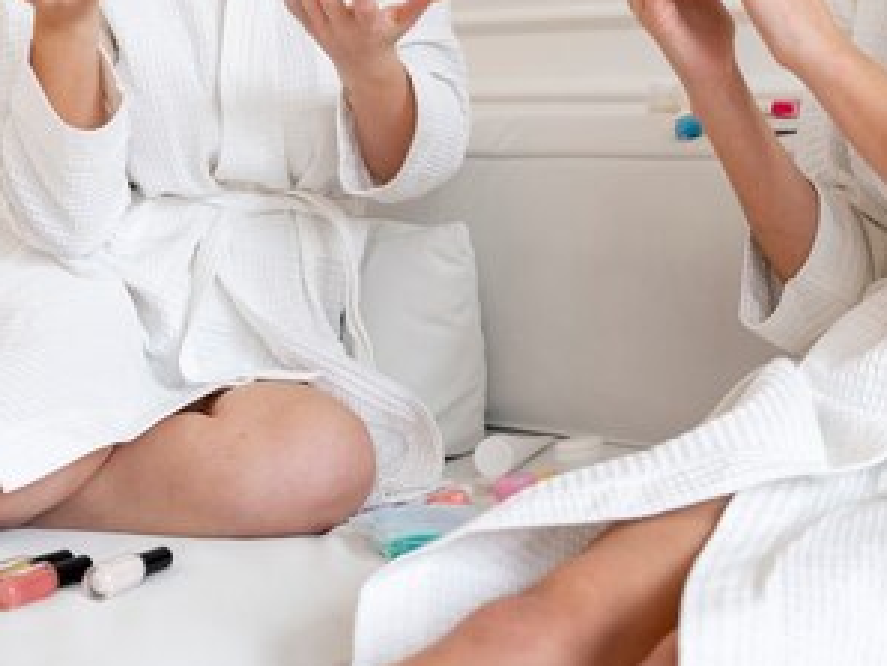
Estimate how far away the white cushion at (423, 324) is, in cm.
186.7
